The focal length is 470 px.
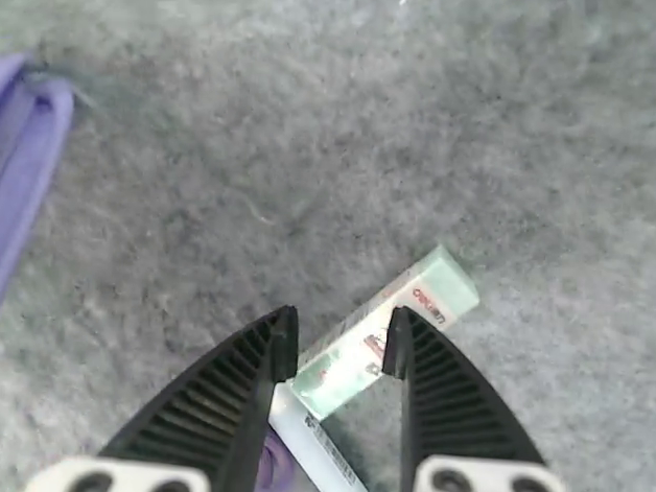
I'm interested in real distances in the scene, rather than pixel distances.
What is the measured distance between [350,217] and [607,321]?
7.9 cm

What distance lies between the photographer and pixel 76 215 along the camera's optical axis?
0.534 feet

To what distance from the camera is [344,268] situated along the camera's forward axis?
0.146 m

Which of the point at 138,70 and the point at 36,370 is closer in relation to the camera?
the point at 138,70

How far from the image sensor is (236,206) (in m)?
0.150

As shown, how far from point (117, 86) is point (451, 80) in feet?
0.338

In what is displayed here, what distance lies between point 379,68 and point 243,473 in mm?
107

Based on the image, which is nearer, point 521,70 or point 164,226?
point 521,70

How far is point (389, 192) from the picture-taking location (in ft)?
0.455

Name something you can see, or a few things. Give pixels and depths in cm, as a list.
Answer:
- red-lettered eraser (438,294): 13.2 cm

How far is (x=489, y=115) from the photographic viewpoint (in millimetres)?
129

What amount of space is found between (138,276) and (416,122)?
0.342ft

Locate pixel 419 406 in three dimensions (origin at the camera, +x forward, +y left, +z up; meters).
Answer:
(0.094, -0.018, -0.032)

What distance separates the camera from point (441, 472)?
76 mm

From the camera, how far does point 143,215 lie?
0.516 feet

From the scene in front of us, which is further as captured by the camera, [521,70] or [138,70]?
[138,70]

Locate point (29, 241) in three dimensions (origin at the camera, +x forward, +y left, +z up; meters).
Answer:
(0.168, 0.105, 0.001)

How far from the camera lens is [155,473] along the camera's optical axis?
7.4cm
